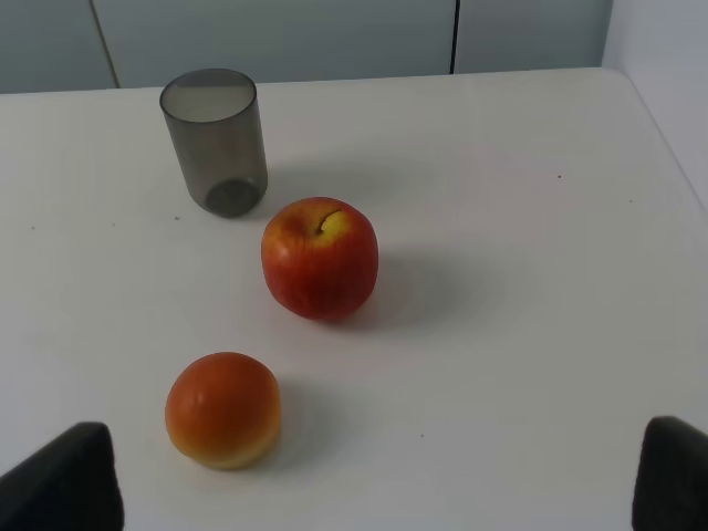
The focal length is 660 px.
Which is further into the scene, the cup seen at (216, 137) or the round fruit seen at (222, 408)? cup
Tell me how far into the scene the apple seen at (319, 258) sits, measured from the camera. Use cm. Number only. 41.0
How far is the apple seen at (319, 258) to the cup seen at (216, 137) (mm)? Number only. 127
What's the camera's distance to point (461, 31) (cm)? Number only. 74.8
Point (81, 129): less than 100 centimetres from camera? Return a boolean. true
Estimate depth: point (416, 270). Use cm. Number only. 48.7
